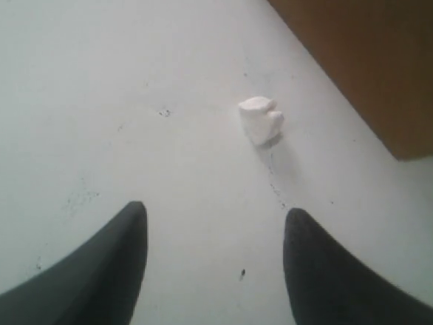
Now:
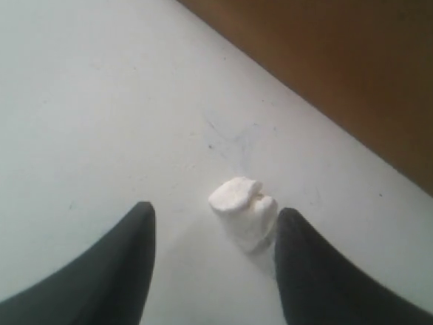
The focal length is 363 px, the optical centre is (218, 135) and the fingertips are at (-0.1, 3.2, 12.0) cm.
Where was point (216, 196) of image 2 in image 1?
[243, 103]
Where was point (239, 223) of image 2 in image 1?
[256, 122]
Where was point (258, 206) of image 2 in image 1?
[272, 115]
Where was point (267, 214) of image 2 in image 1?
[276, 122]
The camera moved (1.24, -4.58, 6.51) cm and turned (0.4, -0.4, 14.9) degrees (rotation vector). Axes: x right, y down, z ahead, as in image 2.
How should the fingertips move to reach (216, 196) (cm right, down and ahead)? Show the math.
In image 1: (243, 103)
Lens distortion: small
With the camera's turn undone = (243, 103) rotated by (-0.4, 0.4, -14.9) degrees = (237, 100)
Parallax in y = 100 - 196 = -96 px
Pixels from centre = 100 - 135 = -35 px
Depth = (focal length * move down - pixels from centre * move ahead) / parallax = (363 * (-4.58) - (-35) * 6.51) / (-96) = (-1662.54 - (-227.85)) / (-96) = -1434.69 / (-96) = 14.9 cm
Right of the camera = (x - centre x) * depth / focal length = (216 - 218) * 14.9 / 363 = -0.1 cm
Down from the camera = (y - centre y) * depth / focal length = (196 - 135) * 14.9 / 363 = 2.5 cm
From the fingertips = (right, down, depth) - fingertips = (-0.1, 2.5, 14.9) - (-0.1, 3.2, 12.0) = (0.0, -0.7, 2.9) cm
Between the fingers? no
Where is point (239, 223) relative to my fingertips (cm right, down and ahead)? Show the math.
In image 1: (256, 122)
Lens distortion: small
With the camera's turn undone = (256, 122) rotated by (-0.4, 0.4, -14.9) degrees = (254, 115)
Parallax in y = 115 - 223 = -108 px
Pixels from centre = 115 - 135 = -20 px
Depth = (focal length * move down - pixels from centre * move ahead) / parallax = (363 * (-4.58) - (-20) * 6.51) / (-108) = (-1662.54 - (-130.2)) / (-108) = -1532.34 / (-108) = 14.2 cm
Right of the camera = (x - centre x) * depth / focal length = (239 - 218) * 14.2 / 363 = 0.8 cm
Down from the camera = (y - centre y) * depth / focal length = (223 - 135) * 14.2 / 363 = 3.4 cm
From the fingertips = (right, down, depth) - fingertips = (0.8, 3.4, 14.2) - (-0.1, 3.2, 12.0) = (0.9, 0.2, 2.2) cm
Between the fingers? no
